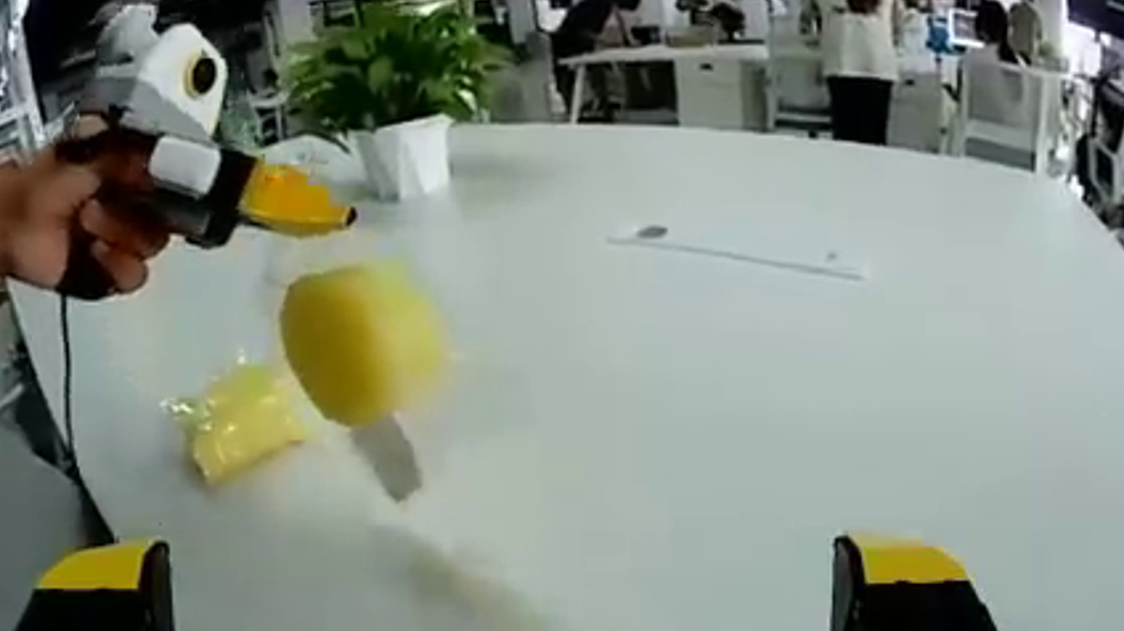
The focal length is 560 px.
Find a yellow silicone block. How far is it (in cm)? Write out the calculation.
Position in the image: (359, 332)
Edges: (330, 272), (399, 410)
Size in pixels = sqrt((399 - 330)^2 + (410 - 272)^2) = 154 px
Physical size ≈ 6.4 cm
Distance = focal length * physical size / size in pixels = 560 * 6.4 / 154 = 23.3 cm
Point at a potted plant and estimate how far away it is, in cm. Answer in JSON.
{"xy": [383, 80], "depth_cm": 73.4}
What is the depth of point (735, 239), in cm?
59.9
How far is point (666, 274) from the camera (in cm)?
54.7
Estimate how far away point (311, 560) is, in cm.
28.8
